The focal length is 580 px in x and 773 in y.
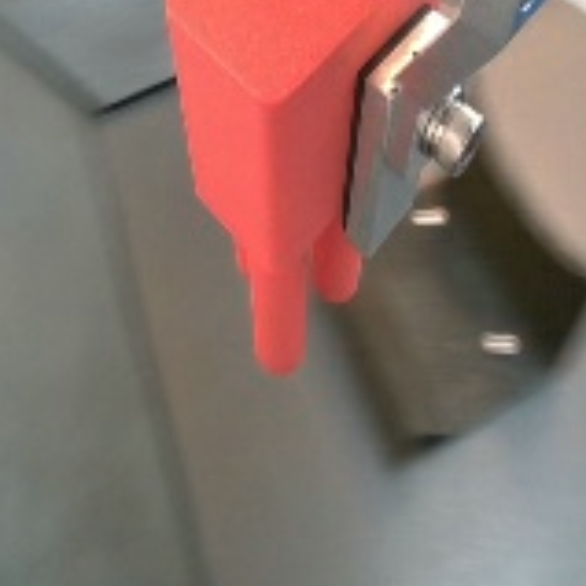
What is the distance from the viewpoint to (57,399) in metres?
0.29

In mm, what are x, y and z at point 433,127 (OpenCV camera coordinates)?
(27, -24, 110)

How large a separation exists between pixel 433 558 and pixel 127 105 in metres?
0.33

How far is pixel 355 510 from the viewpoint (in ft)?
1.03

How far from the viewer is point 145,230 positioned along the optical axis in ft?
1.30

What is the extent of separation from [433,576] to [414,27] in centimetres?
24.7

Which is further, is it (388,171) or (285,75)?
(388,171)

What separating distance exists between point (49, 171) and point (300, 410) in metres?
0.20

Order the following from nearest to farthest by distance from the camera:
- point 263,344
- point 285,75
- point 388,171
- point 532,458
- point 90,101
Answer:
point 285,75, point 388,171, point 263,344, point 532,458, point 90,101

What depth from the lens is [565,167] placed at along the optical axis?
1.304 ft

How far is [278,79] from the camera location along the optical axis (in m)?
0.10

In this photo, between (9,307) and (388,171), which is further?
(9,307)

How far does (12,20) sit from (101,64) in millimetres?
71

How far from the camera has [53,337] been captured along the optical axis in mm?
309

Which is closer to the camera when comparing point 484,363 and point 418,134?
point 418,134

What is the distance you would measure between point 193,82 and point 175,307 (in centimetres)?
27.2

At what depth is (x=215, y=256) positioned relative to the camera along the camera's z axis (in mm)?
383

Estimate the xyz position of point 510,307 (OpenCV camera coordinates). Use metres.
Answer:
(0.129, 0.006, 0.349)

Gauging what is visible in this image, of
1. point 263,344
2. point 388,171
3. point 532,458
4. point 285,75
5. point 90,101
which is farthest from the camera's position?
point 90,101

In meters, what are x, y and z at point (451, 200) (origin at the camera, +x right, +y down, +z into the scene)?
(0.104, -0.046, 0.380)

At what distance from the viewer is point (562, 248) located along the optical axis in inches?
11.81

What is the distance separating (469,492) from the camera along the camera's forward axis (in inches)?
12.42

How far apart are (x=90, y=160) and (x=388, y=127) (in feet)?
1.13
